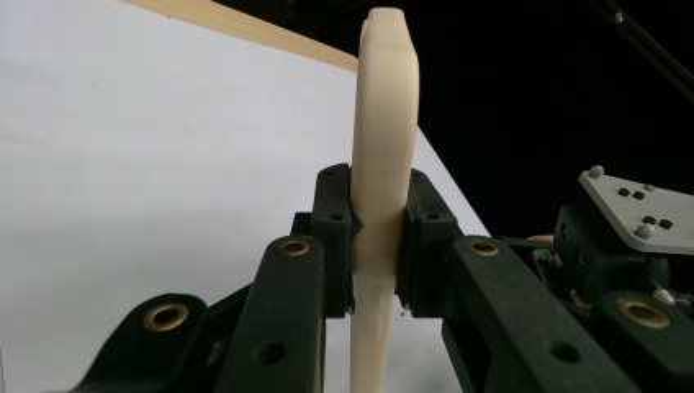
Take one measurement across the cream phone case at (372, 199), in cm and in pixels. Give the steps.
Actual size ≈ 1.4 cm
Endpoints: (350, 198), (405, 202)
Size in pixels = √((405 - 350)² + (202 - 198)²) = 55 px
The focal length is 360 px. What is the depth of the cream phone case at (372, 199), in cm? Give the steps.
Distance = focal length × actual size / size in pixels = 360 × 1.4 / 55 = 9.2 cm
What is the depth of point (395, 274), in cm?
9.9
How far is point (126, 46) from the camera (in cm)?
28.4
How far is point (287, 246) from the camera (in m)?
0.077
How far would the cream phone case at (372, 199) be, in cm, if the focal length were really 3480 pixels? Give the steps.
Distance = focal length × actual size / size in pixels = 3480 × 1.4 / 55 = 88.6 cm
